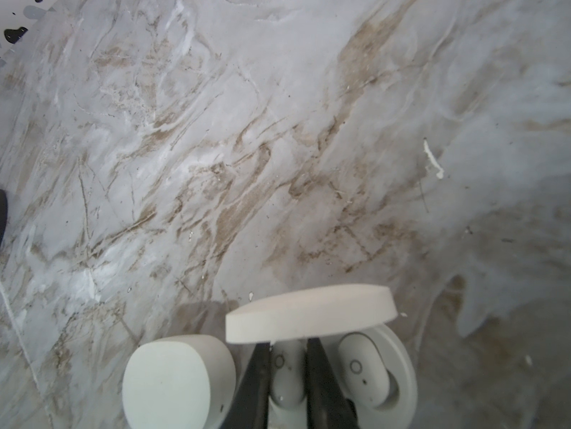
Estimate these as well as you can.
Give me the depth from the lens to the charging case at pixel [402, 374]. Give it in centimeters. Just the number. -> 8.4
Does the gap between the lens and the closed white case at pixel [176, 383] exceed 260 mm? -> no
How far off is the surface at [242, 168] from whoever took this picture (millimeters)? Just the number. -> 154
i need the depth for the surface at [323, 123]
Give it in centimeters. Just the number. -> 13.5
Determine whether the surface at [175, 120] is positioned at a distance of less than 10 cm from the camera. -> no
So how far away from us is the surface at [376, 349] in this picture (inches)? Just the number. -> 3.5
